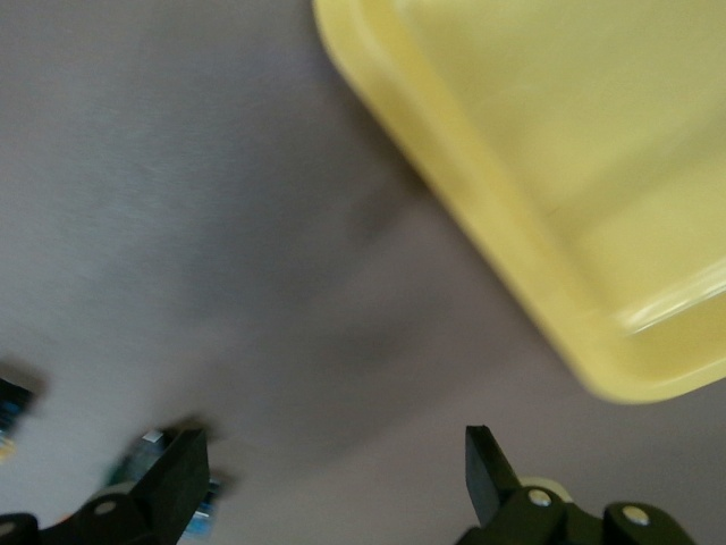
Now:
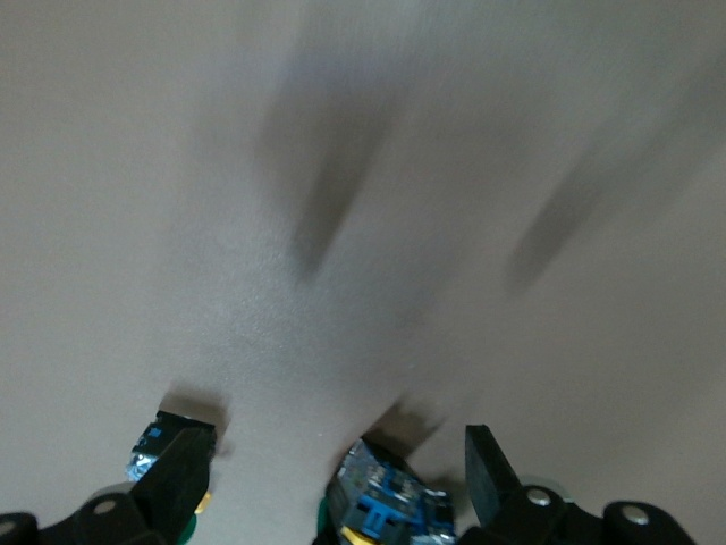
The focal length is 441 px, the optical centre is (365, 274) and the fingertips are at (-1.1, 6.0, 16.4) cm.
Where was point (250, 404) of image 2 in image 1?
[70, 385]
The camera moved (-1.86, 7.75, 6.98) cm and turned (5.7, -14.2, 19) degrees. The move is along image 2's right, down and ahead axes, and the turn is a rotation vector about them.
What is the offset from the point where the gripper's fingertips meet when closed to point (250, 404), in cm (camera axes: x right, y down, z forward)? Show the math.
Same point in image 1: (70, 385)
Lens distortion: small
Corrected for the turn = (70, 385) rotated by (-5.7, 14.2, -19) degrees = (252, 485)
Disparity in y = 485 - 404 = 81 px
Pixels from centre = 485 - 274 = 211 px
Depth = (focal length · move down - pixels from centre · move ahead) / disparity = (441 · 7.75 - 211 · 6.98) / 81 = (3417.75 - 1472.78) / 81 = 1944.97 / 81 = 24.0 cm
Right of the camera = (x - centre x) · depth / focal length = (250 - 365) · 24.0 / 441 = -6.3 cm
Down from the camera = (y - centre y) · depth / focal length = (404 - 274) · 24.0 / 441 = 7.1 cm
From the fingertips = (right, down, depth) - fingertips = (-6.3, 7.1, 24.0) - (-1.1, 6.0, 16.4) = (-5.2, 1.1, 7.6) cm
Would the fingertips close on that exact spot? no
